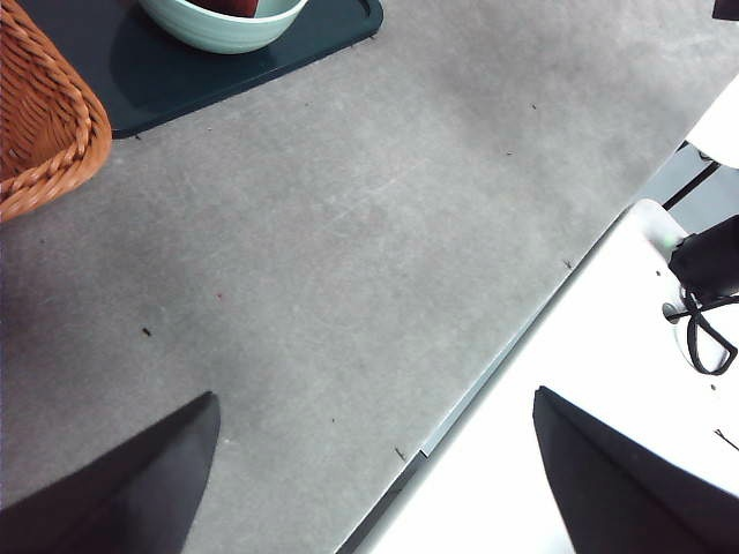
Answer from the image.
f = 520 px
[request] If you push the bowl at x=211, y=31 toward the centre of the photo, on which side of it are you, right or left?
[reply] left
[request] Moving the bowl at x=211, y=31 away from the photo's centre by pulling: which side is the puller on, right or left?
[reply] left
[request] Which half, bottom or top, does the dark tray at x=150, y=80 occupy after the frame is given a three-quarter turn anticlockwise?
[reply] top
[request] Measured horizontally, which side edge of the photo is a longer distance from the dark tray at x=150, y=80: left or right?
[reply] right
